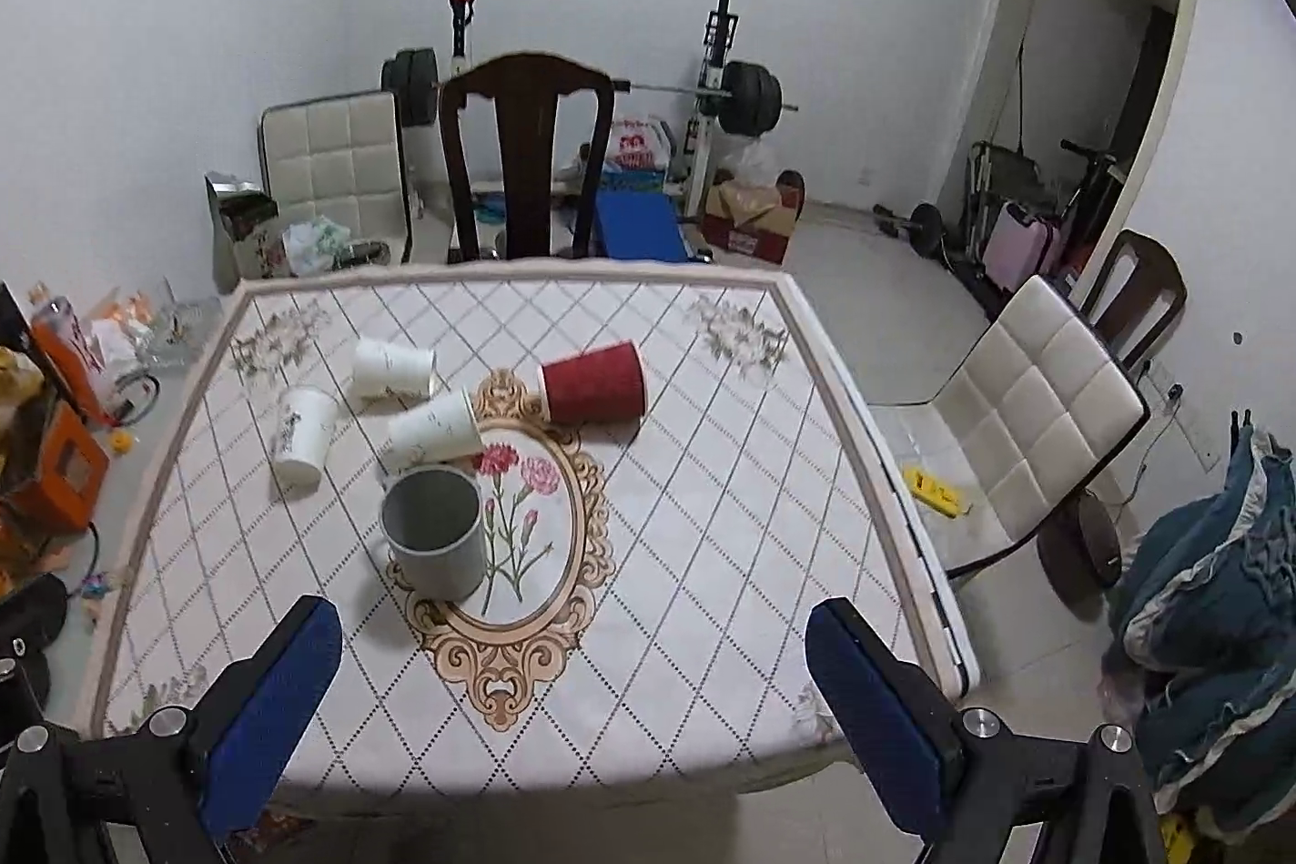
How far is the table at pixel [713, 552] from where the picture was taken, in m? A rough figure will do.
~0.52 meters.

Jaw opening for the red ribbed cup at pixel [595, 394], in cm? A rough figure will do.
~10 centimeters.

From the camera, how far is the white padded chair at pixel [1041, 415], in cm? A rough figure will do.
~80 centimeters.

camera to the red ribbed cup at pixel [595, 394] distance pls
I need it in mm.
~575 millimeters.

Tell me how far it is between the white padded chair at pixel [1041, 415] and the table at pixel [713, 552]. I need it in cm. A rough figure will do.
~83 centimeters.

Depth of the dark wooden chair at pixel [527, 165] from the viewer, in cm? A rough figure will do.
~125 centimeters.

